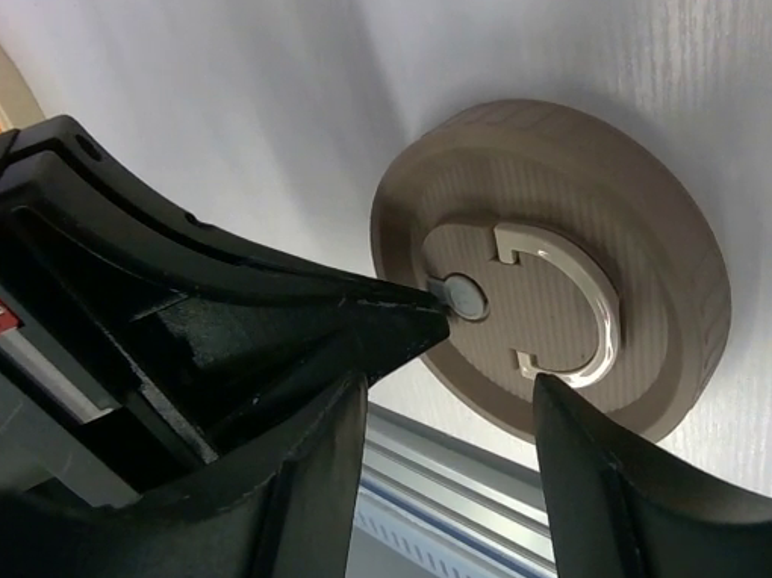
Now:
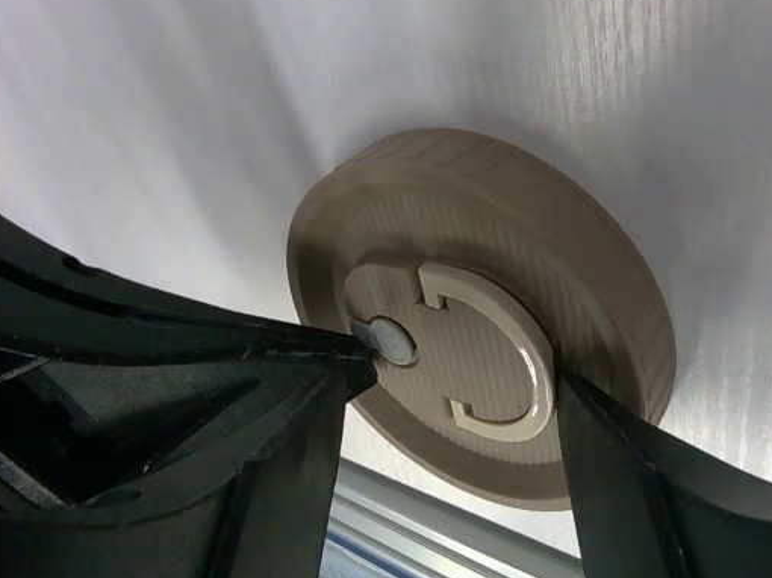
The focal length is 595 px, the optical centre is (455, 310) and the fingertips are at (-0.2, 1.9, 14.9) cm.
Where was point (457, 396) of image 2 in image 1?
[524, 348]
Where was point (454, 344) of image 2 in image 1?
[525, 298]
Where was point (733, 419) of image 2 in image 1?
out of view
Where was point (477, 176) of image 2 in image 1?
[558, 140]
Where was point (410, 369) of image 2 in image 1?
[480, 324]
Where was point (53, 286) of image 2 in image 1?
[182, 236]
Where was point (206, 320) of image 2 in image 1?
[305, 271]
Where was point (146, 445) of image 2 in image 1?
[254, 381]
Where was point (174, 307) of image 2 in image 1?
[278, 260]
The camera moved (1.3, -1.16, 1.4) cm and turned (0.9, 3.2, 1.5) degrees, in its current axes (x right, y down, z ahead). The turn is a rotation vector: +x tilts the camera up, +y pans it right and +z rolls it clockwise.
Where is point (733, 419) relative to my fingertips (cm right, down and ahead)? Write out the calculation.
In image 1: out of view, so can't triangulate
Depth by eye: about 14.5 cm
Right of the camera = (x - centre x) * depth / focal length = (733 - 455) * 14.5 / 595 = 6.8 cm
Down from the camera = (y - centre y) * depth / focal length = (419 - 310) * 14.5 / 595 = 2.7 cm
Offset = (right, down, depth) - fingertips = (6.8, 2.7, 14.5) - (-0.2, 1.9, 14.9) = (7.0, 0.8, -0.4) cm
Would closing now pinch that exact spot? no
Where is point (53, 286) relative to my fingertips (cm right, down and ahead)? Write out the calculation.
In image 1: (182, 236)
Lens distortion: small
Without the rotation = (182, 236) rotated by (-0.9, -3.2, -1.5) degrees = (139, 251)
Parallax in x = 139 - 53 = 86 px
Pixels from centre = 139 - 455 = -316 px
Depth = (focal length * move right - pixels from centre * move ahead) / parallax = (595 * 1.3 - (-316) * 1.4) / 86 = (773.5 - (-442.4)) / 86 = 1215.9 / 86 = 14.1 cm
Right of the camera = (x - centre x) * depth / focal length = (53 - 455) * 14.1 / 595 = -9.5 cm
Down from the camera = (y - centre y) * depth / focal length = (286 - 310) * 14.1 / 595 = -0.6 cm
Offset = (right, down, depth) - fingertips = (-9.5, -0.6, 14.1) - (-0.2, 1.9, 14.9) = (-9.3, -2.5, -0.8) cm
Would closing now pinch that exact spot? no
